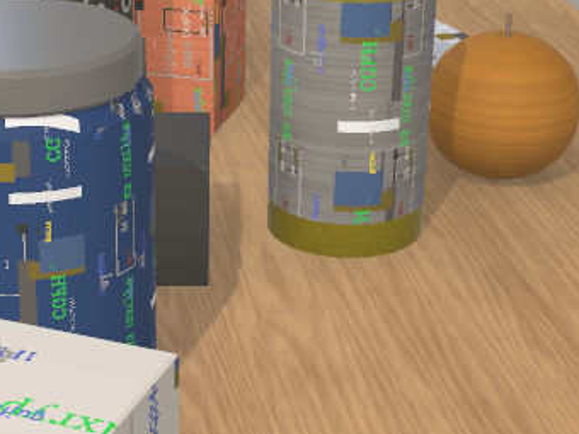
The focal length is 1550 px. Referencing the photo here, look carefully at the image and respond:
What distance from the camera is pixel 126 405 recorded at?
0.335 meters

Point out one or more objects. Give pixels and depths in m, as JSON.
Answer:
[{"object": "jar", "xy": [24, 165], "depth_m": 0.453}, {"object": "bottle", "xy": [351, 41], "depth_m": 0.595}]

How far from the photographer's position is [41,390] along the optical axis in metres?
0.340

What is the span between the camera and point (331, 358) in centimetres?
55.7

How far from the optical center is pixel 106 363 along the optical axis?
35.2cm

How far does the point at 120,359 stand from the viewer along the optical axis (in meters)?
0.353

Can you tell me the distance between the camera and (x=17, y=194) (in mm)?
456
